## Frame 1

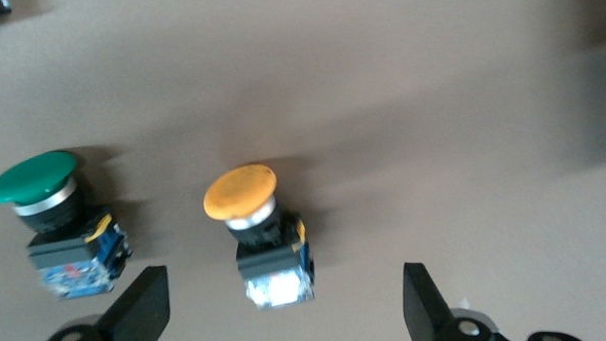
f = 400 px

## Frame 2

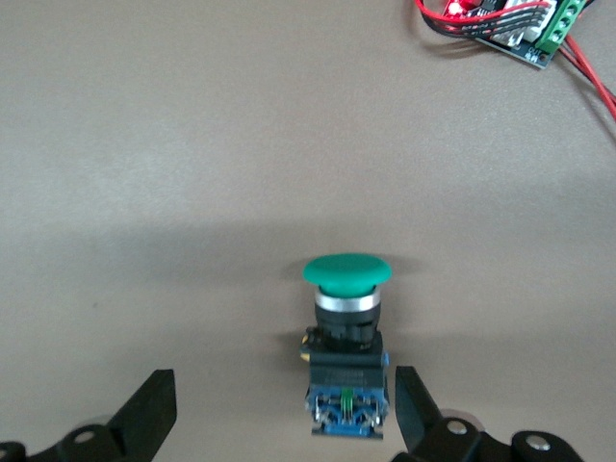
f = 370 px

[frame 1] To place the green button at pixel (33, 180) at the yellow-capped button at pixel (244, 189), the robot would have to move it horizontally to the right in the image.
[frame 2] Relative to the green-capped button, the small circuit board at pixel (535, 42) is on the right in the image.
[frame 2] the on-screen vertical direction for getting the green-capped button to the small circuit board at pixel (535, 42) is up
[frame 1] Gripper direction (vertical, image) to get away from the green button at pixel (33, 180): down.
